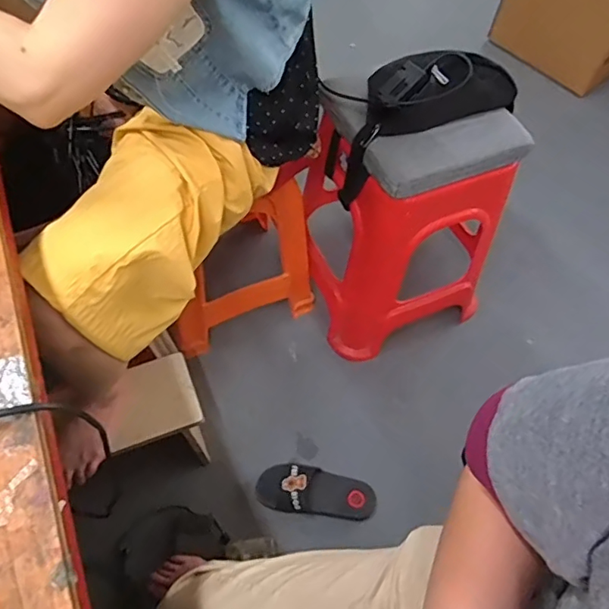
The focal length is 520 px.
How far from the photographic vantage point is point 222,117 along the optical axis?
0.676 meters

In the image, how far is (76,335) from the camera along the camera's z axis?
22.49 inches

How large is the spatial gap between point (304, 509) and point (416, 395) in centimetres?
36.9

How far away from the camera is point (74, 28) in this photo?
1.477 ft

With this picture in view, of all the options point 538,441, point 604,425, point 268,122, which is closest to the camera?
point 604,425

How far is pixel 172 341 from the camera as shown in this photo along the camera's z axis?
44.94 inches

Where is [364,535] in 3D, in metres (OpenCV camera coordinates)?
(0.114, 0.437, 0.994)

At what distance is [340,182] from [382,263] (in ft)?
0.582

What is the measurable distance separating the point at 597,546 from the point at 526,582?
0.344 feet

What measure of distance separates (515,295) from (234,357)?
746 mm

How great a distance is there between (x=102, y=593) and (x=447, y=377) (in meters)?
0.820

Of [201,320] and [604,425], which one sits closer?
[604,425]

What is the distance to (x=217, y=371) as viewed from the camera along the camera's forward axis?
3.720 feet

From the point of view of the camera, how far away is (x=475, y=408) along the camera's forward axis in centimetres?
116.5

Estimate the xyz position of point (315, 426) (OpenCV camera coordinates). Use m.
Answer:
(0.024, 0.262, 1.130)

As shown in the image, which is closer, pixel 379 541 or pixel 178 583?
pixel 178 583

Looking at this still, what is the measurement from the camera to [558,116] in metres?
1.750

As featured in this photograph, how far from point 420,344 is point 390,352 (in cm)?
7.7

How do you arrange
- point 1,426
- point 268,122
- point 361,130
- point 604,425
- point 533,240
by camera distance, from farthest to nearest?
point 533,240
point 361,130
point 268,122
point 1,426
point 604,425

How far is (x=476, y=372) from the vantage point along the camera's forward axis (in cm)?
121.6

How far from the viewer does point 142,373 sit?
949mm

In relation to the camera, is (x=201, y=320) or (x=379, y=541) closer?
(x=379, y=541)

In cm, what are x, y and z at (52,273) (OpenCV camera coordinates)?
(-25.5, -3.1, 53.2)
